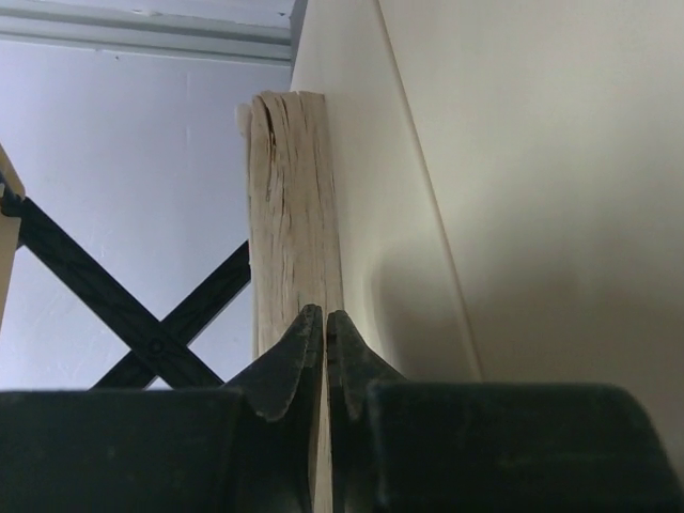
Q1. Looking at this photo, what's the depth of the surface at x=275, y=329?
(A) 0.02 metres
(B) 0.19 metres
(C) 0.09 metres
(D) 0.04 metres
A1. (B)

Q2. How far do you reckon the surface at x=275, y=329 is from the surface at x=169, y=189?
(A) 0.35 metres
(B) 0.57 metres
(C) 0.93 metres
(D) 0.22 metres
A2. (A)

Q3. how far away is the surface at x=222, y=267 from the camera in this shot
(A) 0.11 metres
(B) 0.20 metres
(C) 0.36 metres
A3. (C)

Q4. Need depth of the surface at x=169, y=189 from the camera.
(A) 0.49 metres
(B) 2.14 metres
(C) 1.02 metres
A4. (A)

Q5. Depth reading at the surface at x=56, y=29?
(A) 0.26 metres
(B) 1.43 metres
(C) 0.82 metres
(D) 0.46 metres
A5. (D)

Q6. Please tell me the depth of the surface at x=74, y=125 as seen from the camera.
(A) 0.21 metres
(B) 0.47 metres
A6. (B)

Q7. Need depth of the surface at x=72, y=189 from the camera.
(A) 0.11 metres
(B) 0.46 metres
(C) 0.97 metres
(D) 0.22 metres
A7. (B)

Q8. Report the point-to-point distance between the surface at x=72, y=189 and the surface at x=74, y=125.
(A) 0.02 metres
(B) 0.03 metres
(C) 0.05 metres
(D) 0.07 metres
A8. (D)

